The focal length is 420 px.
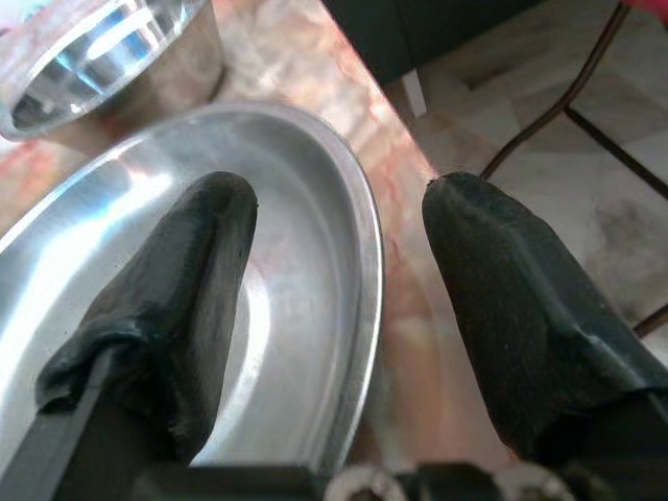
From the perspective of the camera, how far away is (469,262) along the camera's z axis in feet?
0.246

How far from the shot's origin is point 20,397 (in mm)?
158

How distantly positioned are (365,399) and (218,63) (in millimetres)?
229

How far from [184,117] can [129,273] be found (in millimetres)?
130

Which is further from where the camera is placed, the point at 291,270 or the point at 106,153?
the point at 106,153

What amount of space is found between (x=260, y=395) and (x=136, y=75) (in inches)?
6.23

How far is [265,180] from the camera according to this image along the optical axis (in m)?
0.160

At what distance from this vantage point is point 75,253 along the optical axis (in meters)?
0.189

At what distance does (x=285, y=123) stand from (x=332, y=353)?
0.259 ft

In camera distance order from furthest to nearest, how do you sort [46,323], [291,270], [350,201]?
[46,323]
[291,270]
[350,201]

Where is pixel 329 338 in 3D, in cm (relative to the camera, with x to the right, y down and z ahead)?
(0.0, 2.7, 12.0)

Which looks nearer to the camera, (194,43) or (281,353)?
(281,353)

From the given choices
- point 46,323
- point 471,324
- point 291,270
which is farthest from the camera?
point 46,323

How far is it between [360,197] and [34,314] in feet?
0.505

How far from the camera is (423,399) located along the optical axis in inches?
3.98

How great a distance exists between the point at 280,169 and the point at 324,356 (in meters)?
0.071

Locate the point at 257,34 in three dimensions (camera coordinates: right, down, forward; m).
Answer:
(-0.044, -0.126, 0.260)

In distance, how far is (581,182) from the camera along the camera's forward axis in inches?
36.27

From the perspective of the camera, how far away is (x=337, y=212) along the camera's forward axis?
128 mm

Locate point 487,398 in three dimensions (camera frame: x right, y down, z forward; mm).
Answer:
(28, 27, 74)

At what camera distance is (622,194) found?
0.876 metres

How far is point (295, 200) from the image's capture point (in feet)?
0.489

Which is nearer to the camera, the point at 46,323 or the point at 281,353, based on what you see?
the point at 281,353
